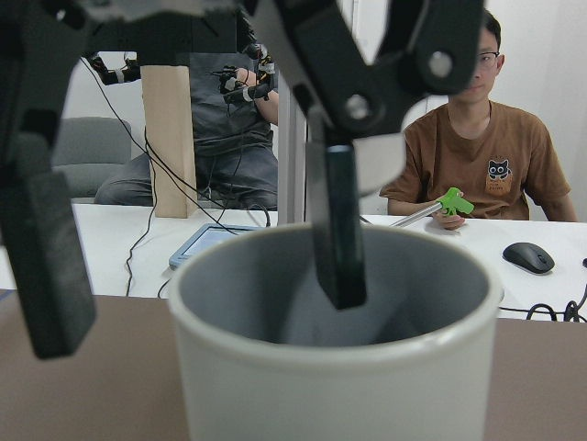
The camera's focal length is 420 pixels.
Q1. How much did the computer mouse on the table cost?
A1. I can't tell what the mouse cost from this photo.

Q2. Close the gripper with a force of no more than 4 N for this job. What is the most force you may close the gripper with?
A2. The gripper may close with no more than 4 N of force.

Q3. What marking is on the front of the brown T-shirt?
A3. There is a small patch on the chest showing a dark cartoon animal with big eyes.

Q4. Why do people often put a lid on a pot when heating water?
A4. A lid keeps heat and steam in, so the water boils sooner.

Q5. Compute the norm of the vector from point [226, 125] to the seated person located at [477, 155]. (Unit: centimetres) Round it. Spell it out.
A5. eighty-four centimetres

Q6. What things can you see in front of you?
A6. Gripper fingers, a pale round container, people, a mouse, cables, a wooden post and tables.

